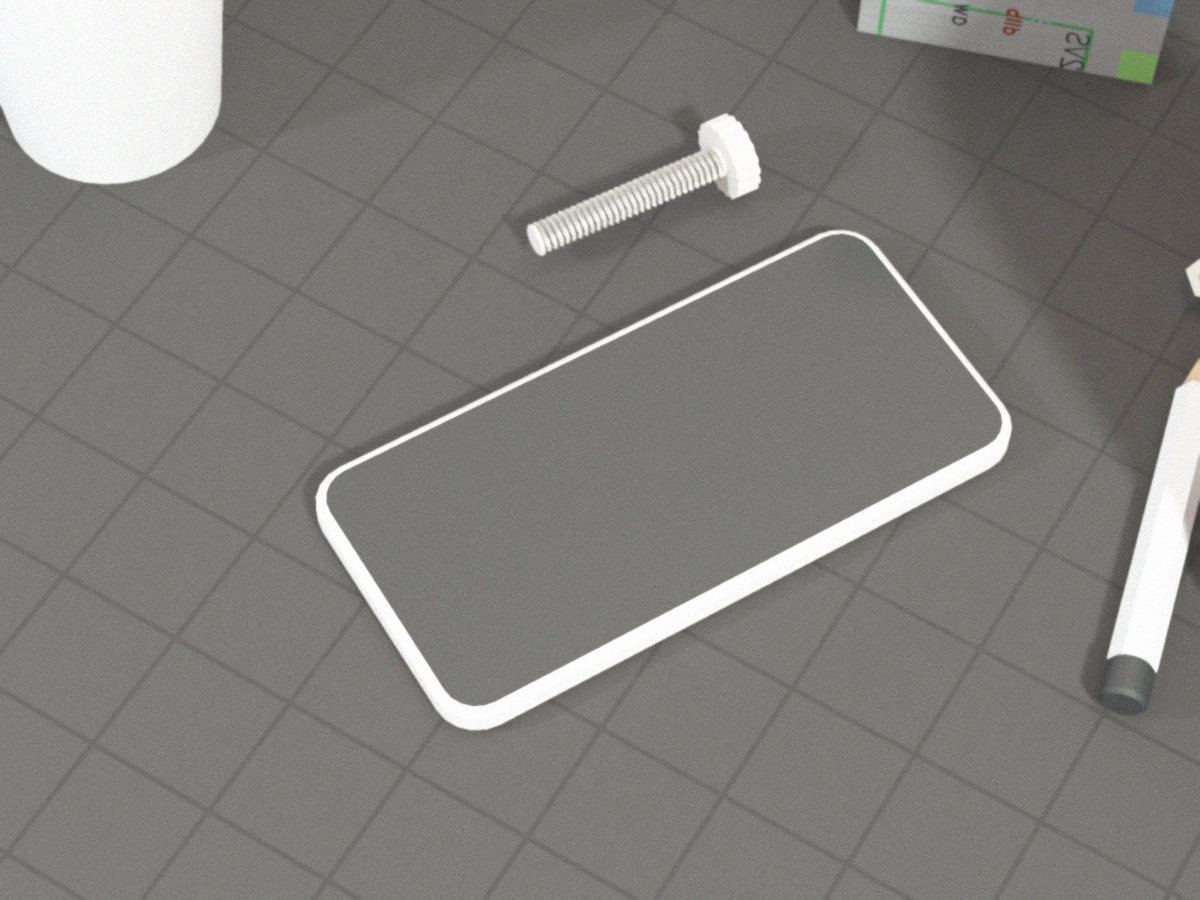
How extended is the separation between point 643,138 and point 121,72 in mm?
129

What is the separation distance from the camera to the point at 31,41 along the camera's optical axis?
664mm

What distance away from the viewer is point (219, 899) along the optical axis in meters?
0.617

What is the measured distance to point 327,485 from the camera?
0.661m

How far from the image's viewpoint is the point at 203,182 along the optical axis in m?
0.715

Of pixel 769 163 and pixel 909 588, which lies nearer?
pixel 909 588

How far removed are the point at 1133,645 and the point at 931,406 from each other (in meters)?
0.073

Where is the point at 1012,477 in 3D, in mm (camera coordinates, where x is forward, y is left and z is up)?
(675, -93, -6)

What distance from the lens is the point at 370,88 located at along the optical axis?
73.2 cm

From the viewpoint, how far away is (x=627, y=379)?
2.223ft

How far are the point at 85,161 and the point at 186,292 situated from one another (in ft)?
0.134

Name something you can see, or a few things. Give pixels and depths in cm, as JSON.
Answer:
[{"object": "phone", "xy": [658, 476], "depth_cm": 66.4}]

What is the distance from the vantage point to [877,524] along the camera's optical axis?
665mm

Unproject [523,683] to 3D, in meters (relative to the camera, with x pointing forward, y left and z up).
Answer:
(0.636, 0.016, -0.049)

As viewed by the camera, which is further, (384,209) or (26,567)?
(384,209)

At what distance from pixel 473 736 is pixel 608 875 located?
1.69 inches

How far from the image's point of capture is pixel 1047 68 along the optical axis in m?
0.739
